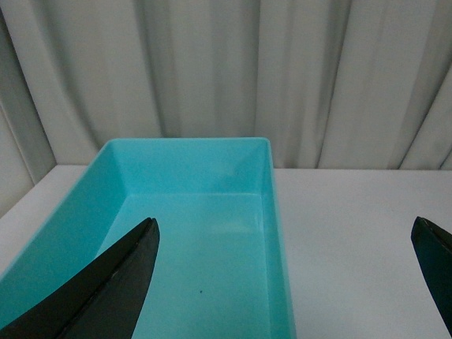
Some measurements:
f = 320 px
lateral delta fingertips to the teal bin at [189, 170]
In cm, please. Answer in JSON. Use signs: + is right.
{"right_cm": -10.6}

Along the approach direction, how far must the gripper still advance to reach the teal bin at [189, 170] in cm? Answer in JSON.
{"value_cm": 33.6}

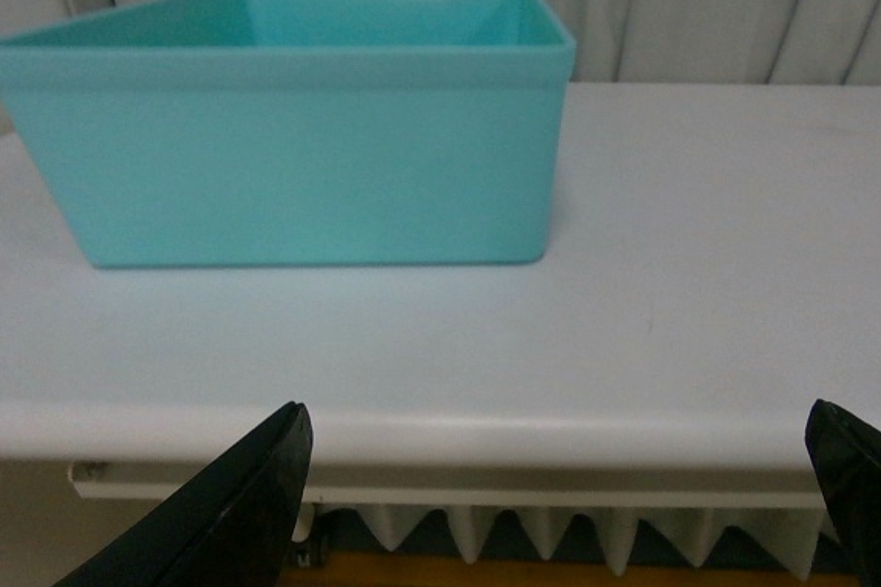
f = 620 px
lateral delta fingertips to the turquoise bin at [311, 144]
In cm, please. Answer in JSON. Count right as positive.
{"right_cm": -9.4}

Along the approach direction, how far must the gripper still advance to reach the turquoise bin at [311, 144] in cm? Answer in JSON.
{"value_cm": 20.5}

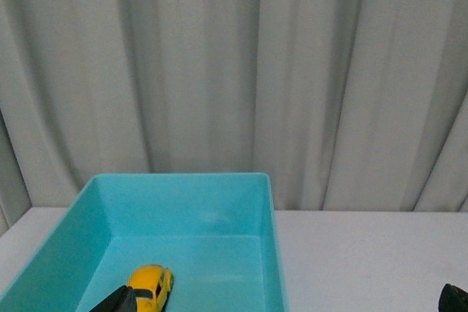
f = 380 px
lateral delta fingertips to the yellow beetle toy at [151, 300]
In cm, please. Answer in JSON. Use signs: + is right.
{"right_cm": -10.9}

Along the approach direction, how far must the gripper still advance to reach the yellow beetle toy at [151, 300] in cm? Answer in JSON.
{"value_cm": 21.4}

